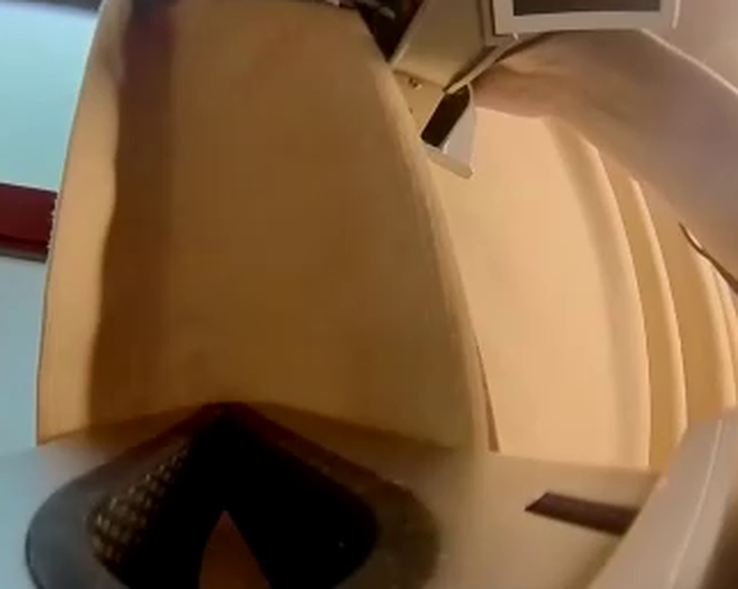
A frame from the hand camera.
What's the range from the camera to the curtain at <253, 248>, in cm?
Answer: Maybe 11.7 cm.
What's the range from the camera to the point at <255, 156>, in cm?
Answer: Maybe 11.7 cm.
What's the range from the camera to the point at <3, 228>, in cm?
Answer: Maybe 11.6 cm.
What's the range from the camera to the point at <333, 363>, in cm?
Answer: Maybe 12.7 cm.
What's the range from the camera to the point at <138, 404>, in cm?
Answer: Maybe 9.6 cm.
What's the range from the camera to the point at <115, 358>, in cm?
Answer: Maybe 9.3 cm.
